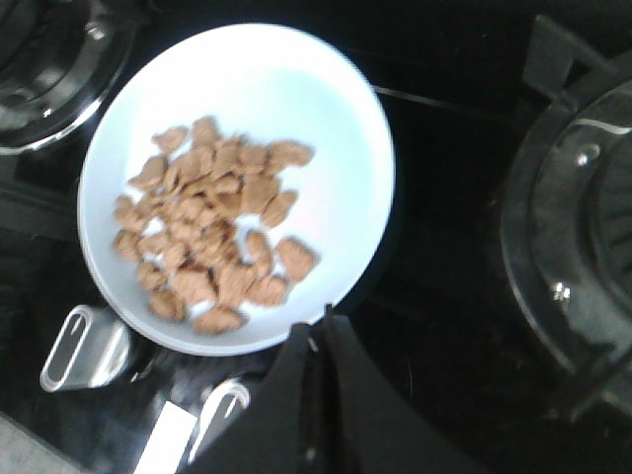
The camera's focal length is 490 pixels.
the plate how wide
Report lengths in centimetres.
18.1
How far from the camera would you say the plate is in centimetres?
28.4
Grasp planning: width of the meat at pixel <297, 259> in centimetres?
1.6
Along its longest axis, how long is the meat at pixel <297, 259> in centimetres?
2.3
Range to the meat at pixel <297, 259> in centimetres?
25.8
